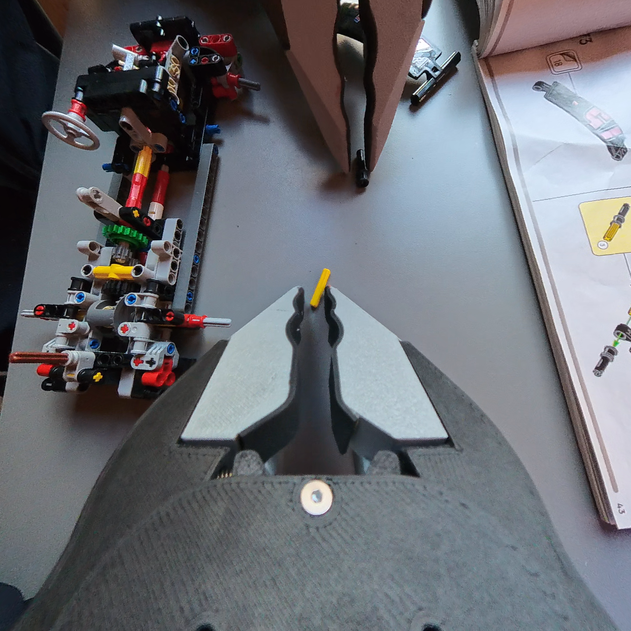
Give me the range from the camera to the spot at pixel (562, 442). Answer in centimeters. 12.3
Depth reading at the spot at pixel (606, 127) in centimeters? 14.6
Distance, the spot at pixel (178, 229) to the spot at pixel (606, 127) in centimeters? 25.4
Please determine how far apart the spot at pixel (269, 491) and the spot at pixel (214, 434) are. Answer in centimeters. 2.2
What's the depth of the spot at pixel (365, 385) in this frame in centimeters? 7.8
